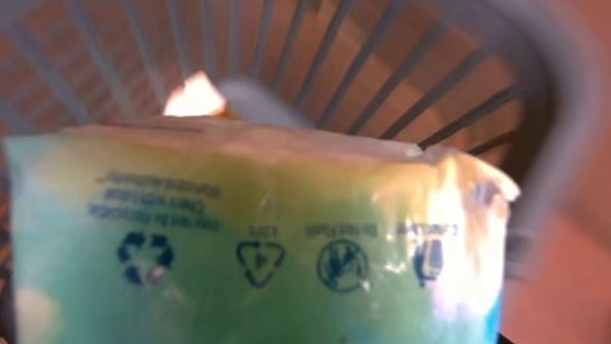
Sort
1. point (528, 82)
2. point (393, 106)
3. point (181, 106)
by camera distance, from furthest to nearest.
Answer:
point (181, 106)
point (393, 106)
point (528, 82)

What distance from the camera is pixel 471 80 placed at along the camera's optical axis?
0.268 meters

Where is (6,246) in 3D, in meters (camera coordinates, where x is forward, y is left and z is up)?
(0.286, 0.254, -0.063)

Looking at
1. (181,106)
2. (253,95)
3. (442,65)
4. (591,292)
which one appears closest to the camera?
(442,65)

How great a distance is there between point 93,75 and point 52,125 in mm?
48

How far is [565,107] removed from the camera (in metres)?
0.206

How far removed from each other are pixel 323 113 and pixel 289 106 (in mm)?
51

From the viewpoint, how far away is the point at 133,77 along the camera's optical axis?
297mm

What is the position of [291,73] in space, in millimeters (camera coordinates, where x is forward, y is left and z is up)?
(392, 16, 108)

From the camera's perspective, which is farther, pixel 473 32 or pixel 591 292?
pixel 591 292

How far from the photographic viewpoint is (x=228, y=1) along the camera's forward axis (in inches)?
12.99

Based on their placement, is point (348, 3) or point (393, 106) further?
point (393, 106)

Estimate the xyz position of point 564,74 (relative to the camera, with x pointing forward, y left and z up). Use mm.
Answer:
(214, -151, 57)

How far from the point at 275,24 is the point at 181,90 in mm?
119

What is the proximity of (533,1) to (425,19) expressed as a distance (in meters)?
0.065

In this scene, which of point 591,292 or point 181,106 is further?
point 591,292

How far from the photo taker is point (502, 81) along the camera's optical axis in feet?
0.816

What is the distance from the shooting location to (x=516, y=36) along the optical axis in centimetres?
23.2

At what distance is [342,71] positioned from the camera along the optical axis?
13.64 inches

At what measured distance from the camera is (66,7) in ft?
0.676

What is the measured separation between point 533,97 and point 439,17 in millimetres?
83

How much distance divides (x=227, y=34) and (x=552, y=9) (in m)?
0.274

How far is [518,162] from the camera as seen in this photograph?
20.6 centimetres
